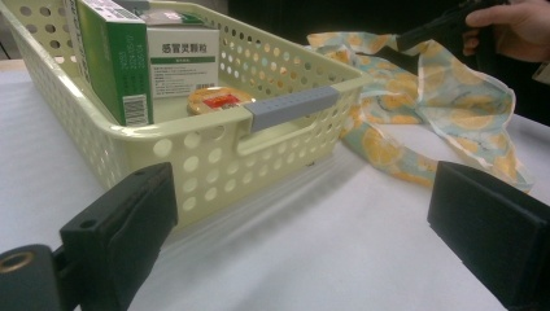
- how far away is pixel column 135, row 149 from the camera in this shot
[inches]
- Approximately 4.8 in.
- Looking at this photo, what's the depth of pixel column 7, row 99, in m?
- 0.260 m or so.
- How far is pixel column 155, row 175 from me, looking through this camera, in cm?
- About 7.9 cm.
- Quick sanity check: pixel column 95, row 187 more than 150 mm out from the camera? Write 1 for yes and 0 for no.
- 1
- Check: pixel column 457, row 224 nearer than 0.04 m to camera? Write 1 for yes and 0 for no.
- 0
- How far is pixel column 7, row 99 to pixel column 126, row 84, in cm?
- Looks like 12.9 cm.
